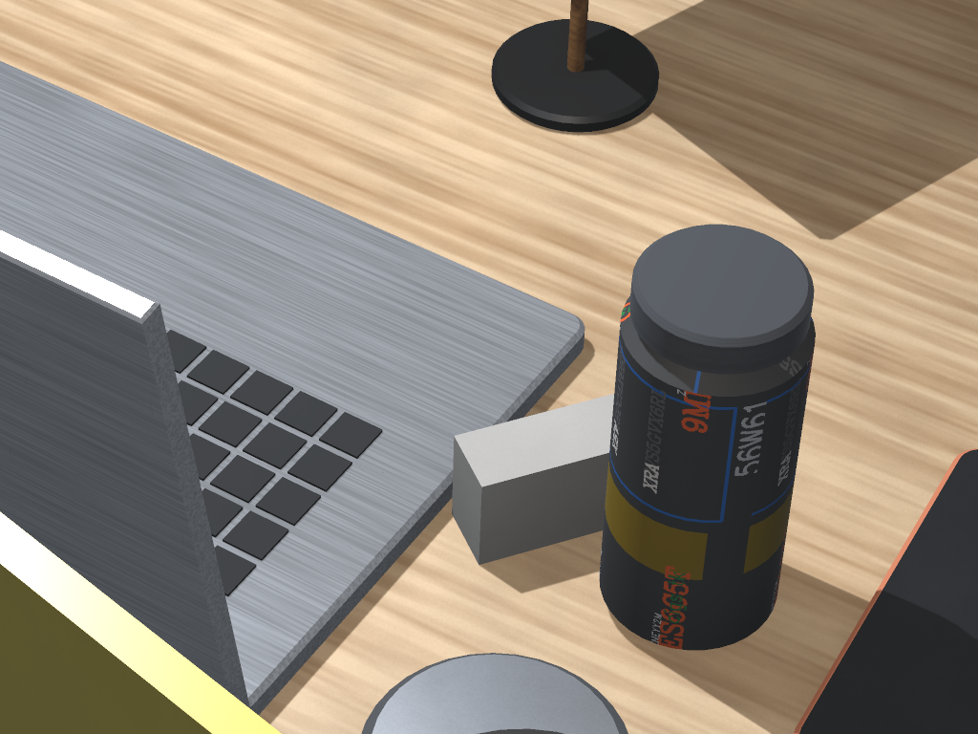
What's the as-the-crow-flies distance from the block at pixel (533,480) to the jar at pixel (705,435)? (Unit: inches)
3.9
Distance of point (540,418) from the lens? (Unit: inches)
37.7
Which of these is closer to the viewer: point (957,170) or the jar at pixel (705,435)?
jar at pixel (705,435)
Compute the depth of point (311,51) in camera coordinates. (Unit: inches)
45.8
